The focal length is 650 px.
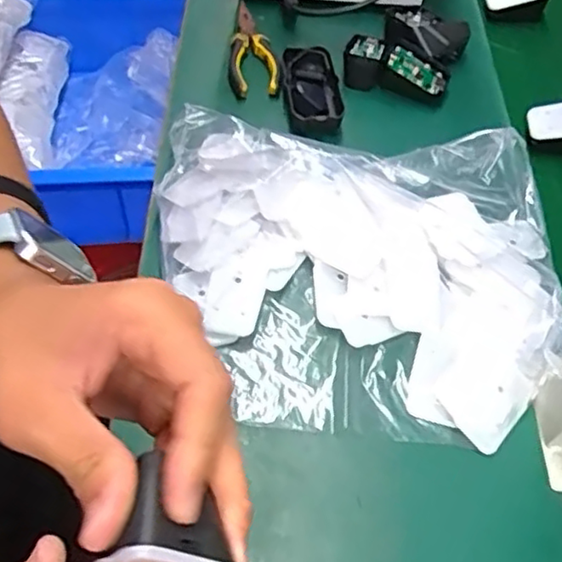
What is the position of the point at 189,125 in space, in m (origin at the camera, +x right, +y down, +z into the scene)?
(-0.086, -0.145, 0.597)

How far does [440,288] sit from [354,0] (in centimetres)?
39.0

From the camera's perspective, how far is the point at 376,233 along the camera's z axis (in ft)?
1.739

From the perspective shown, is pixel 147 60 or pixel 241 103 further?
pixel 147 60

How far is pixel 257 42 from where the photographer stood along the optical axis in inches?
27.09

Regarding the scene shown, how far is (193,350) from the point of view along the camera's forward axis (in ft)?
0.746

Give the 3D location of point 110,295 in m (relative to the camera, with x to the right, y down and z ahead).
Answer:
(-0.064, 0.005, 0.240)

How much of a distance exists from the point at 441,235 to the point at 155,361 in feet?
1.169

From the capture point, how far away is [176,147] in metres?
0.592

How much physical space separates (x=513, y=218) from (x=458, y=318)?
12.1 centimetres

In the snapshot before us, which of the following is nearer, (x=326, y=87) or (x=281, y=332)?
(x=281, y=332)

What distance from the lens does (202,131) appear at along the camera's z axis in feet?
1.954

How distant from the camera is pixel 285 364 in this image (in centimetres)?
49.4

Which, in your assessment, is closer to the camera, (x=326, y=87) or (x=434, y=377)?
(x=434, y=377)

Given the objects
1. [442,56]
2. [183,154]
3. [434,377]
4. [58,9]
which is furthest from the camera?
[58,9]

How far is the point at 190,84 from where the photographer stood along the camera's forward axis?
0.637 meters

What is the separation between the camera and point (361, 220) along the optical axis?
0.537 meters

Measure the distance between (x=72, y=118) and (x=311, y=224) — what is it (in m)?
0.608

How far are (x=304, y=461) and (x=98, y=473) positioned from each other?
0.836 feet

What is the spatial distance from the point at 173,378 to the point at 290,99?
458 millimetres

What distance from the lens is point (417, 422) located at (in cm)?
46.8

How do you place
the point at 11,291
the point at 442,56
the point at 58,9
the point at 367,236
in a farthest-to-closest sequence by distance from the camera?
1. the point at 58,9
2. the point at 442,56
3. the point at 367,236
4. the point at 11,291

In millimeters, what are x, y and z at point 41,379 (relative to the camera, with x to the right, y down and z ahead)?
(-86, 35, 230)
